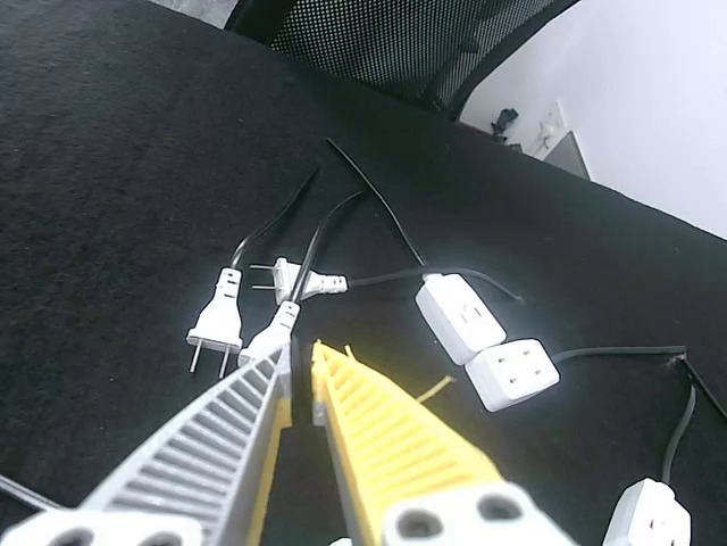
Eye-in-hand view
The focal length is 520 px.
From the camera, how far is the point at (427, 209)?
36.0 cm
Taking depth into account, what's the distance between the point at (635, 216) and the point at (528, 247)?
15.5 cm
The point at (531, 286) closer than the point at (587, 188)?
Yes
From the camera, how far is the point at (528, 247)?
37.8 cm
How far into the scene is the point at (98, 247), counting from the camera?
24.7 cm
Estimate how far the point at (98, 247) lies from the point at (550, 346) in the physical scene.
26.3 cm
what depth is the point at (550, 346) at
32.3 cm
